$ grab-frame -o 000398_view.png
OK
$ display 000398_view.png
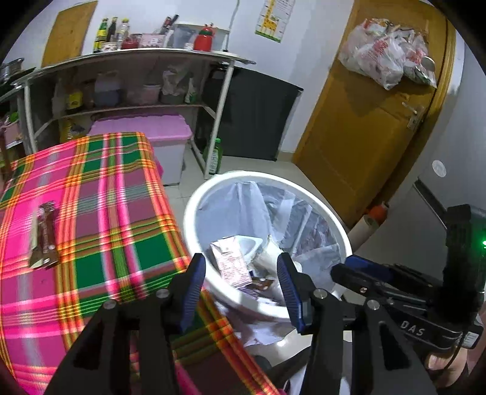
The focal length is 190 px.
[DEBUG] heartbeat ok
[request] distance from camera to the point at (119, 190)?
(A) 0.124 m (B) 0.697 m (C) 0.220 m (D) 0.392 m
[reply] (C)
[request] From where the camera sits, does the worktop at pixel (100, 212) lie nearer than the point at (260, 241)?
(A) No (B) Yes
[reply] (B)
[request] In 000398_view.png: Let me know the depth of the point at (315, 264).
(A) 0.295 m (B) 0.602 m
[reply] (A)
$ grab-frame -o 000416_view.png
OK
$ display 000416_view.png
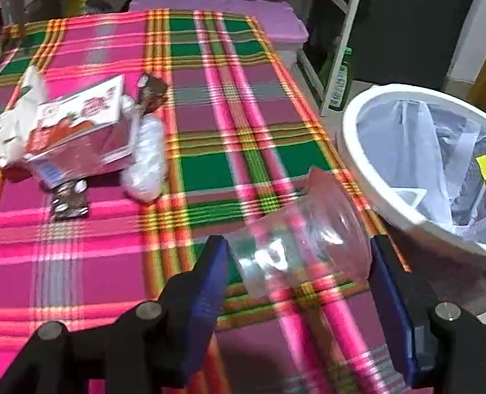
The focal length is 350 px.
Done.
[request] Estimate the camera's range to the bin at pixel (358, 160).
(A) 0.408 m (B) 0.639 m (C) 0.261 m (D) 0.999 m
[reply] (C)
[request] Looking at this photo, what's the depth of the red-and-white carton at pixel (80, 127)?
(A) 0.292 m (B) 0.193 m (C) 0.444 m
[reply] (B)
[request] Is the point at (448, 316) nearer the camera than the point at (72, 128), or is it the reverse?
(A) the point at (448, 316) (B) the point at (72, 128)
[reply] (A)
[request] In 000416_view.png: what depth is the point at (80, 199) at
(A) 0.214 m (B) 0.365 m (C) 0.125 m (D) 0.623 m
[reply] (A)
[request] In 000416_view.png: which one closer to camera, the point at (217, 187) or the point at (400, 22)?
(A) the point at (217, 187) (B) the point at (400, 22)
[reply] (A)
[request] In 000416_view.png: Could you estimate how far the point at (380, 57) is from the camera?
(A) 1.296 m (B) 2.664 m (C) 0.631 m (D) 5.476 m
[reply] (A)
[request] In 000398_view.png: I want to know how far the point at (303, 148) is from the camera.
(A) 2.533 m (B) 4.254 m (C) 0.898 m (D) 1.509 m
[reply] (D)
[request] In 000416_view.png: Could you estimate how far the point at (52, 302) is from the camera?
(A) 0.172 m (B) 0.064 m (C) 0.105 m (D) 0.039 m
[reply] (A)
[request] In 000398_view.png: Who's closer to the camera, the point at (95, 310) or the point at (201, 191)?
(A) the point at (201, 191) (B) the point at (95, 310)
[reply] (B)
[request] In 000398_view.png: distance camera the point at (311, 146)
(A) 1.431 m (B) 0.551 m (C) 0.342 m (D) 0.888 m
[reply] (A)
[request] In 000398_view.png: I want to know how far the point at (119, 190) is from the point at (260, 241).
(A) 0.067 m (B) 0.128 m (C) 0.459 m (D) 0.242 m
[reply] (D)
